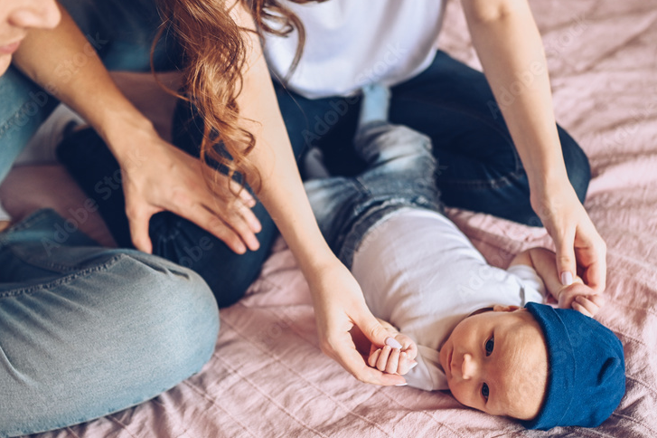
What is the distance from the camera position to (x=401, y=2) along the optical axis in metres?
1.03

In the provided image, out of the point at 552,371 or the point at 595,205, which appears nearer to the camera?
the point at 552,371

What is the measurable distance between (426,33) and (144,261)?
2.09ft

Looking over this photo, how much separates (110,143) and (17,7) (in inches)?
15.5

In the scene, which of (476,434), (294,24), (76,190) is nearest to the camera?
(476,434)

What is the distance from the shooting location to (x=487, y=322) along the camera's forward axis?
84 centimetres

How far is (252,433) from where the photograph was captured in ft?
2.52

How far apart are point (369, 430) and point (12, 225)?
698 millimetres

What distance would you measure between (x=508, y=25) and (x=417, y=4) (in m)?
0.18

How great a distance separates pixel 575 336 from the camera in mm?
794

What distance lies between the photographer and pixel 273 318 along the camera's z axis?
0.96 m

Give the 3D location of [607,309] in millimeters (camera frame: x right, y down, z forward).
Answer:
(405, 131, 894)

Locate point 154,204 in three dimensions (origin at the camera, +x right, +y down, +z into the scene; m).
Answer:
(-0.28, -0.02, 0.96)

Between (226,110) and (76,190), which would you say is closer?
(226,110)

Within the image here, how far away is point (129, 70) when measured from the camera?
1.15 meters

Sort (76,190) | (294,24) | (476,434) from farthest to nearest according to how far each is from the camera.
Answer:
(76,190) → (294,24) → (476,434)

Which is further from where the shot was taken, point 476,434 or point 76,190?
point 76,190

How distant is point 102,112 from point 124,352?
398 mm

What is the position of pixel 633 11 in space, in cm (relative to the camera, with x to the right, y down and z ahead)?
(73, -49, 149)

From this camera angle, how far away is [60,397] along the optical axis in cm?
76

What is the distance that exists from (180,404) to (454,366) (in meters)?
0.39

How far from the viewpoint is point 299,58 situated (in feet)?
3.22

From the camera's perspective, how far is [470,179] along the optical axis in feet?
3.59
